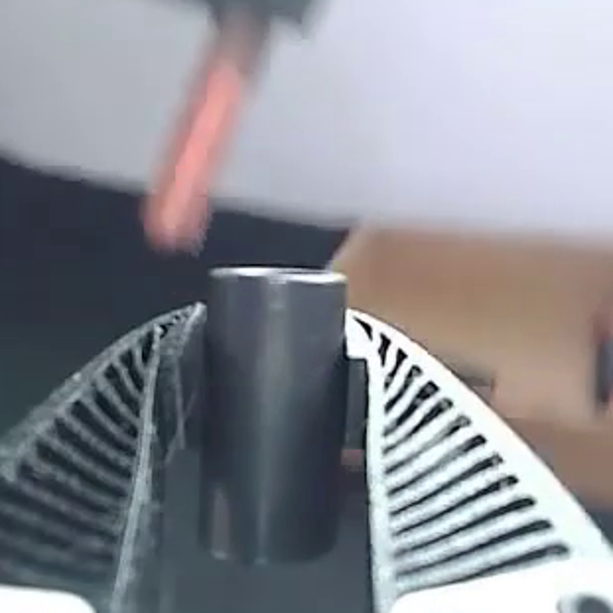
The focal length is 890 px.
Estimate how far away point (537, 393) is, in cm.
42.6
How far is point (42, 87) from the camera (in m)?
0.71
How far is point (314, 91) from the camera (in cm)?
56.7
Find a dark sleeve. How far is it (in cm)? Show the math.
Location: (272, 405)
Edge pixels: (275, 268), (280, 562)
Size in pixels = sqrt((280 - 275)**2 + (562 - 268)**2) = 294 px
True size ~ 3.9 cm
Distance from the camera = focal length * true size / size in pixels = 890 * 3.9 / 294 = 11.8 cm
